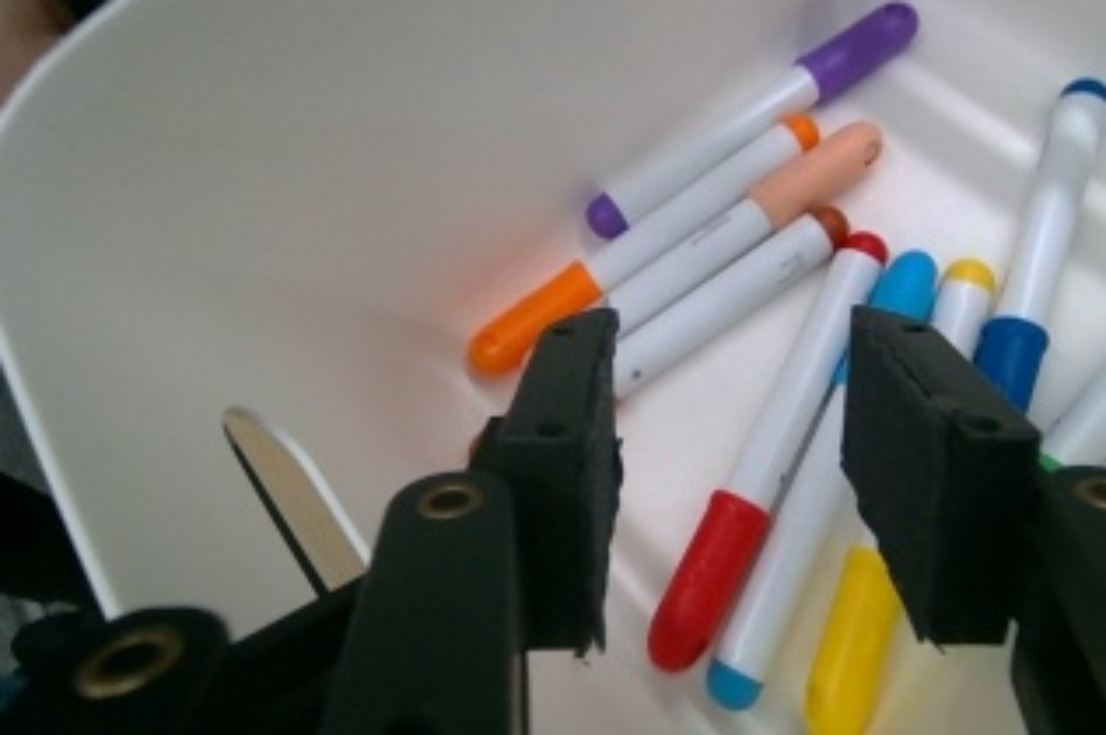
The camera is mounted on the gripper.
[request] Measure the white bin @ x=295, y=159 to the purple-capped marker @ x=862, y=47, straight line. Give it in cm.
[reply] 17.8 cm
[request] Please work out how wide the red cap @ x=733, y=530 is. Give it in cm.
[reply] 1.6 cm
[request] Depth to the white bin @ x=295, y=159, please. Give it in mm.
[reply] 170 mm
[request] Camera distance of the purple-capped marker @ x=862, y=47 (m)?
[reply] 0.252 m
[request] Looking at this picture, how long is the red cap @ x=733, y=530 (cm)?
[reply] 4.7 cm
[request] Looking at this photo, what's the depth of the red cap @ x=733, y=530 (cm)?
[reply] 20.0 cm
